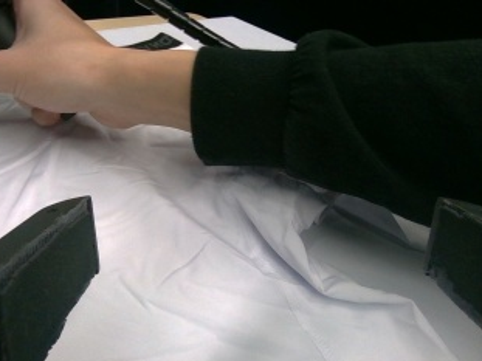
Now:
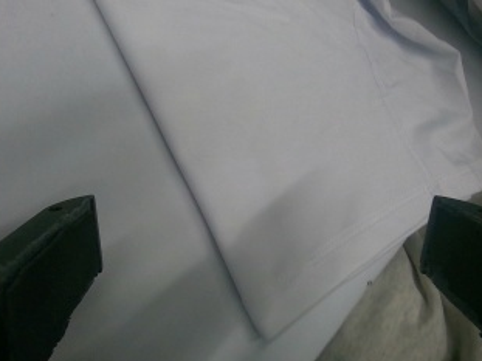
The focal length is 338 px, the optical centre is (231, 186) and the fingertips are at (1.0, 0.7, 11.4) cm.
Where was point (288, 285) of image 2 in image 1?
out of view
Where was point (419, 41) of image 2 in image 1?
[364, 300]
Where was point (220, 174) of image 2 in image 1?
out of view
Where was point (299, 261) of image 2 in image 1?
out of view
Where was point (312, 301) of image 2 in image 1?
out of view
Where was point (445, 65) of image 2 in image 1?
[406, 317]
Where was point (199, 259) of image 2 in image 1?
out of view
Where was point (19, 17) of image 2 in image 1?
out of view
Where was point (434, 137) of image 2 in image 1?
out of view
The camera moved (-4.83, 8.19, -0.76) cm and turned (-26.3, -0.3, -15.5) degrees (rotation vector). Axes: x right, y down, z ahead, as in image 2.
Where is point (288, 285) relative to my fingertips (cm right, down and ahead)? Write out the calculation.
Same point in image 1: out of view, so can't triangulate
Estimated depth ≈ 13.0 cm
Right of the camera = (x - centre x) × depth / focal length = (288 - 231) × 13.0 / 338 = 2.2 cm
Down from the camera = (y - centre y) × depth / focal length = (285 - 186) × 13.0 / 338 = 3.8 cm
From the fingertips = (right, down, depth) - fingertips = (2.2, 3.8, 13.0) - (1.0, 0.7, 11.4) = (1.2, 3.1, 1.6) cm
Would the fingertips close on that exact spot? no
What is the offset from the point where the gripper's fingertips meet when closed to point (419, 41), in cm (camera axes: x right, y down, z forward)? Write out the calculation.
Same point in image 1: (364, 300)
Lens distortion: small
With the camera's turn undone = (364, 300) rotated by (26.3, 0.3, 15.5) degrees = (345, 172)
Parallax in y = 172 - 41 = 131 px
Pixels from centre = 172 - 186 = -14 px
Depth = (focal length × move down - pixels from centre × move ahead) / parallax = (338 × 8.19 - (-14) × (-0.76)) / 131 = (2768.22 - 10.64) / 131 = 2757.58 / 131 = 21.1 cm
Right of the camera ≈ 11.9 cm
Down from the camera ≈ -9.2 cm
From the fingertips = (right, down, depth) - fingertips = (11.9, -9.2, 21.1) - (1.0, 0.7, 11.4) = (10.9, -9.9, 9.7) cm
Would the fingertips close on that exact spot? no
